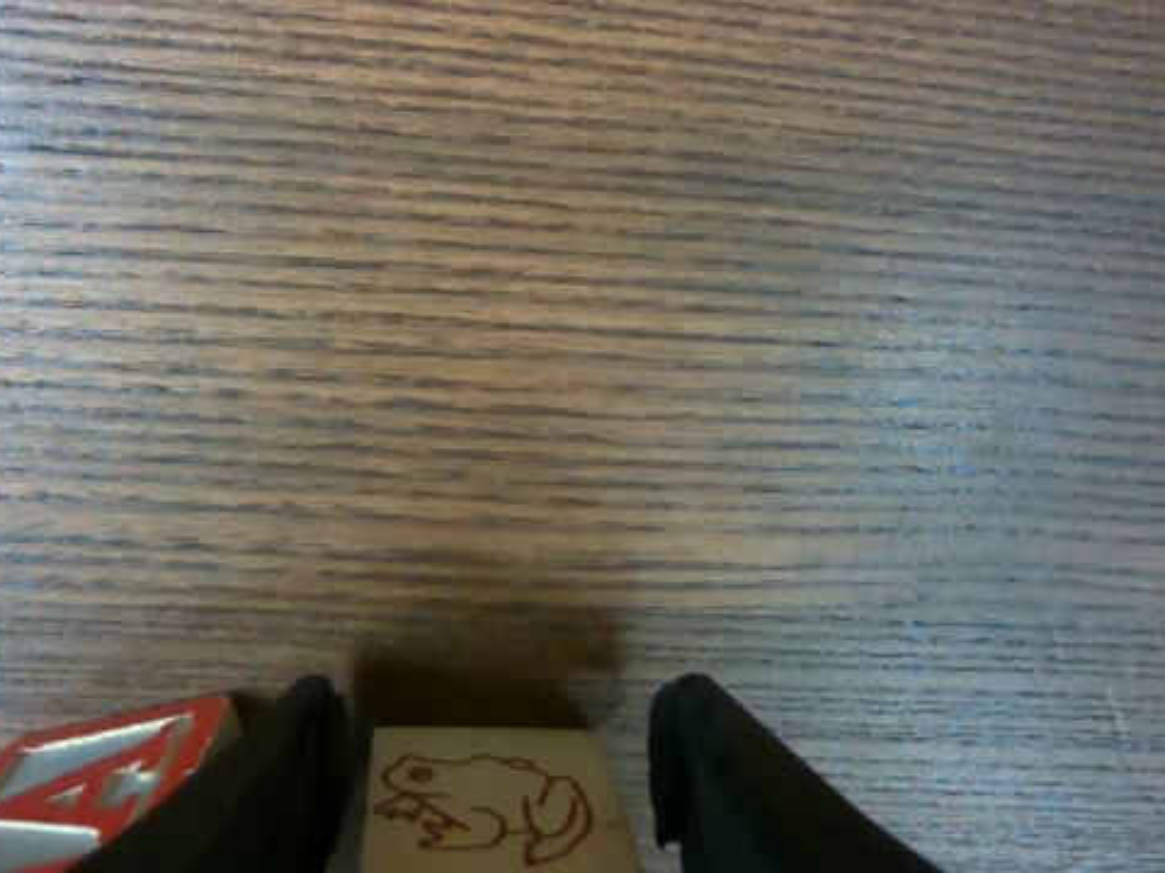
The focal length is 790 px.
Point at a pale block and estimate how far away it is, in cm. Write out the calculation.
Position in the image: (491, 801)
Opposite edges: (367, 800), (617, 800)
Apparent size = 617 - 367 = 250 px
True size ≈ 2.8 cm
Distance = focal length · true size / apparent size = 790 · 2.8 / 250 = 8.8 cm
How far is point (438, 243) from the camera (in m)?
0.091
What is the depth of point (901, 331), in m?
0.099
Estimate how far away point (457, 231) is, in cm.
9.1
